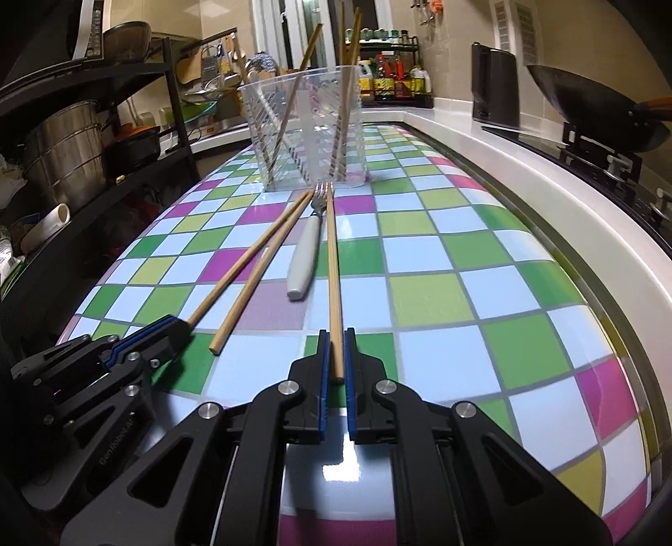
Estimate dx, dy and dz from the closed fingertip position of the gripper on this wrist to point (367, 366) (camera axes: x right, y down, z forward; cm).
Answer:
(1.0, -0.4, -4.0)

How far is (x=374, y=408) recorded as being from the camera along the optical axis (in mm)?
68

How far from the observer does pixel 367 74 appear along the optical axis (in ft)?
3.089

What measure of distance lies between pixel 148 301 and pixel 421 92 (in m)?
1.267

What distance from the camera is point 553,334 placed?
0.110 m

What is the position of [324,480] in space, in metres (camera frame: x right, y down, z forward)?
(-0.005, 0.083, 0.080)

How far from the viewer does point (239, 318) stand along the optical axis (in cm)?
15.7

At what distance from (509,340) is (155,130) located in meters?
1.039

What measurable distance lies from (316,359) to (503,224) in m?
0.214

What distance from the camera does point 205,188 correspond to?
387 mm

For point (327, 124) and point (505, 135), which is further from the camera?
point (505, 135)

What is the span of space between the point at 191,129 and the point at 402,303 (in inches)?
56.58

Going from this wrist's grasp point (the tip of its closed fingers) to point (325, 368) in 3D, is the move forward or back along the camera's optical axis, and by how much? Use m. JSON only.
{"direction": "back", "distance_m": 0.042}

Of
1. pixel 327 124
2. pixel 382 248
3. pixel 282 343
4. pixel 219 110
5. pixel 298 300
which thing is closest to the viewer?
pixel 282 343

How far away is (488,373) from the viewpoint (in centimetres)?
10.5

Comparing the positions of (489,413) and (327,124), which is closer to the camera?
(489,413)

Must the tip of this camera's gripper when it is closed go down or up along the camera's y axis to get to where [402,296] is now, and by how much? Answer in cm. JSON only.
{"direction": "up", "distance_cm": 2.4}

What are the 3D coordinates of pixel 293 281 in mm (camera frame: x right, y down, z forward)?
(-27, 4, 166)

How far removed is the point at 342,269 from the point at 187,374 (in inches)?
4.94

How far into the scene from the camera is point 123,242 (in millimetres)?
617

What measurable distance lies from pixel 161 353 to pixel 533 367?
0.200 meters

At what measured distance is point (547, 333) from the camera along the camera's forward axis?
0.366 ft

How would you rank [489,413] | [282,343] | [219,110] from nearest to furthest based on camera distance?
[489,413], [282,343], [219,110]

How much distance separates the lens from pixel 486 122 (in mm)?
531

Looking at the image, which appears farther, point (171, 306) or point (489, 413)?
point (171, 306)

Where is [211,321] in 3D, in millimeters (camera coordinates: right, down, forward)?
(-83, 31, 157)

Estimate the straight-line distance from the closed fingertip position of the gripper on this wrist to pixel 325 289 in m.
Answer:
0.050
